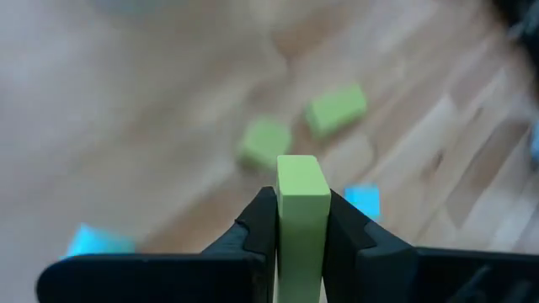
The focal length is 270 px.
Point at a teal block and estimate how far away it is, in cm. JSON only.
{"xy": [94, 241], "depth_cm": 17.7}
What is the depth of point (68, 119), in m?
0.183
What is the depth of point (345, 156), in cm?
26.8
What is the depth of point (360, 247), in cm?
6.2
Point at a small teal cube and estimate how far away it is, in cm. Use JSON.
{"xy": [362, 196], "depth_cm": 25.5}
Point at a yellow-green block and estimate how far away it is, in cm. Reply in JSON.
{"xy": [338, 108], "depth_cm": 25.3}
